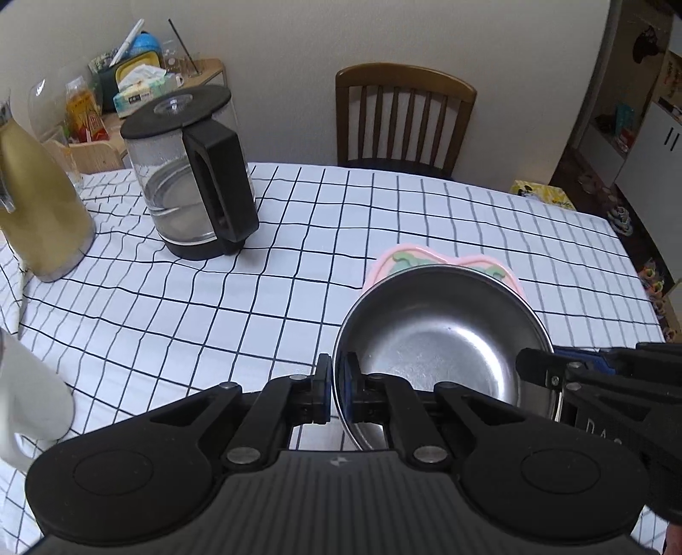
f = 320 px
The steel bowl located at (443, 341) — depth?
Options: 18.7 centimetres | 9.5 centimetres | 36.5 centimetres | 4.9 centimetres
18.7 centimetres
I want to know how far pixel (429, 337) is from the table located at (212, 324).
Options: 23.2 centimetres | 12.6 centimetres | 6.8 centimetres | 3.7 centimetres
23.2 centimetres
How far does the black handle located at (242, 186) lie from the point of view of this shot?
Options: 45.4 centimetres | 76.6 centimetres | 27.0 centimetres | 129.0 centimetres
27.0 centimetres
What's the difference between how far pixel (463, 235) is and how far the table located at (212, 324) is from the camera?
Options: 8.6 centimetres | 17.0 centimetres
8.6 centimetres
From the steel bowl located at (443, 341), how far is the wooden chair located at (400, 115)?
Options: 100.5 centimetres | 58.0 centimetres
100.5 centimetres
